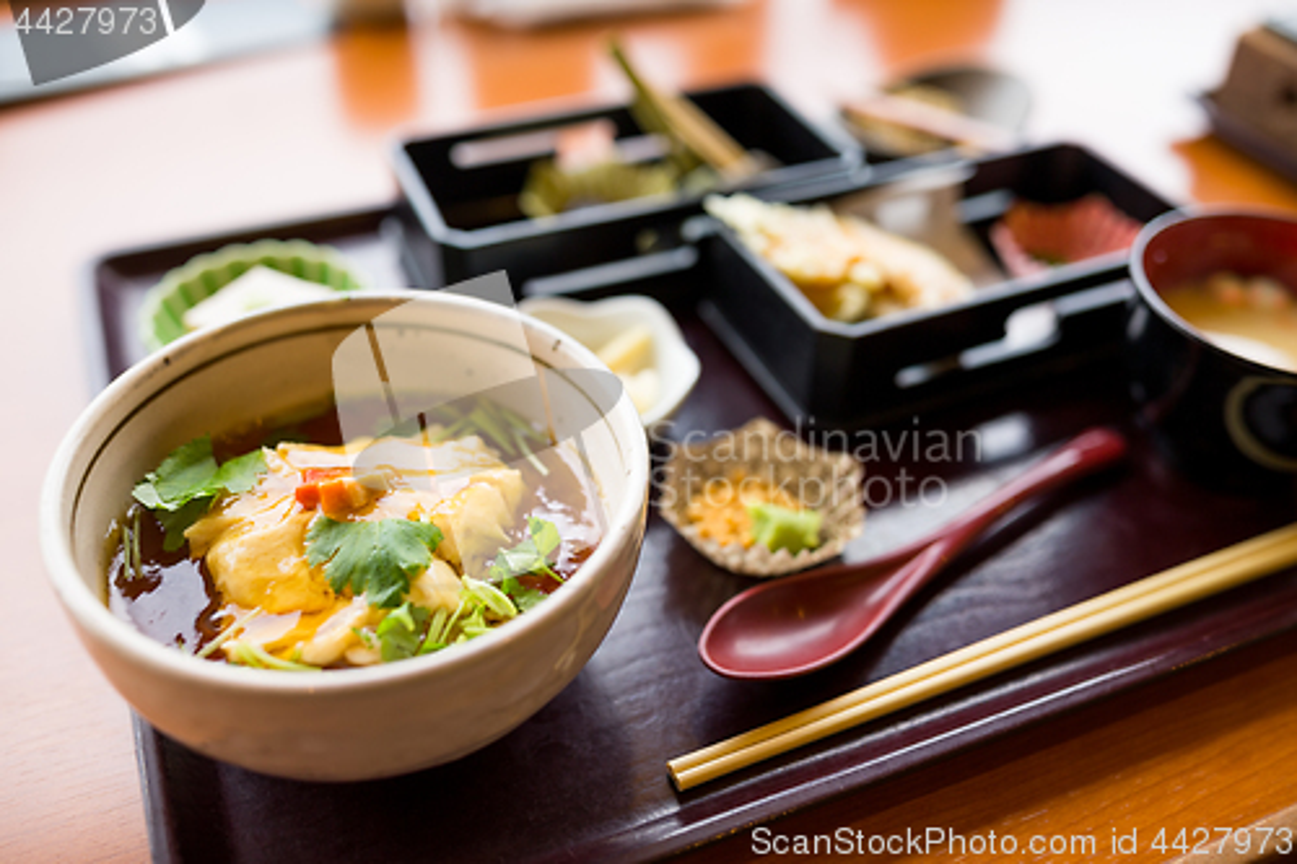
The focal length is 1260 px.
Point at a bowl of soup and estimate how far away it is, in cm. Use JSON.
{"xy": [348, 533], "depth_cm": 31.1}
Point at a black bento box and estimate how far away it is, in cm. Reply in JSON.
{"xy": [929, 338], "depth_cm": 41.5}
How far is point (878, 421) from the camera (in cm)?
42.7
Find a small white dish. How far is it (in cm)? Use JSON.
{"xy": [618, 320], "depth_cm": 43.0}
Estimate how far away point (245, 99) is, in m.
0.629
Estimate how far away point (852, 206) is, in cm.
48.1
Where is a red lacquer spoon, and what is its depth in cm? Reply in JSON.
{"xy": [870, 585], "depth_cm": 37.0}
